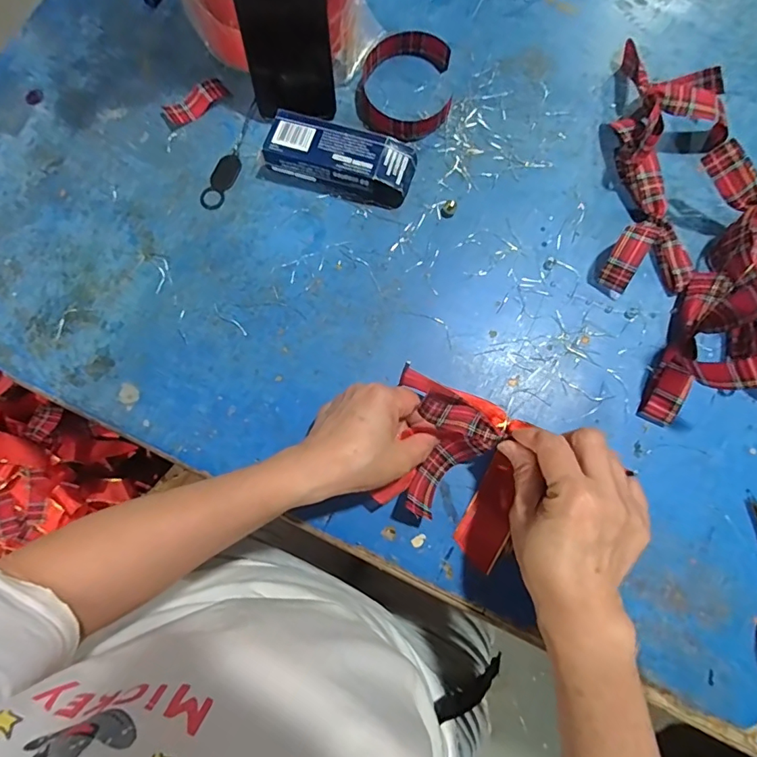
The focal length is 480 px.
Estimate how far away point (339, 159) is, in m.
0.451
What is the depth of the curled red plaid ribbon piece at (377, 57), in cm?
49.3
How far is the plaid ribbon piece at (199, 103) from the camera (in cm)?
50.1
